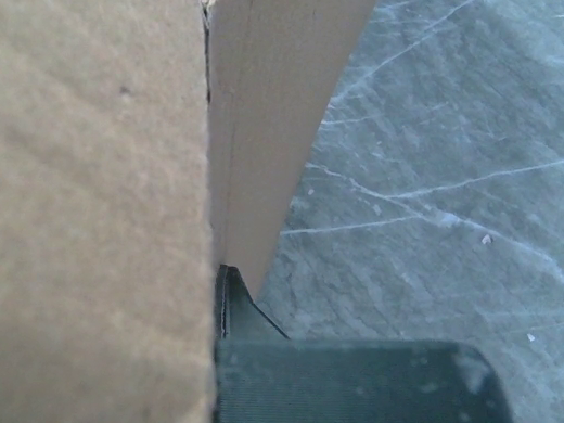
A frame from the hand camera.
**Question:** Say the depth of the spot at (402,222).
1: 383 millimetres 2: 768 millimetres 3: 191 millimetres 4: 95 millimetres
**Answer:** 1

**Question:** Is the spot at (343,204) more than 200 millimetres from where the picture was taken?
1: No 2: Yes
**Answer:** 2

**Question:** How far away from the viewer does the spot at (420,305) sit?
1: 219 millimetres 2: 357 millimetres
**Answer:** 2

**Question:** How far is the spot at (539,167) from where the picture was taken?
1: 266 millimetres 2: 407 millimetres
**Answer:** 2

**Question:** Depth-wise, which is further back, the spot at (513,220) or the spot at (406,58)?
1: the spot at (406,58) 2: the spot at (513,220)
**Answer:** 1

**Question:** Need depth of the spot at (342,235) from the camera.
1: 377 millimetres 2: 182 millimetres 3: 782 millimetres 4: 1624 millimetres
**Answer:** 1

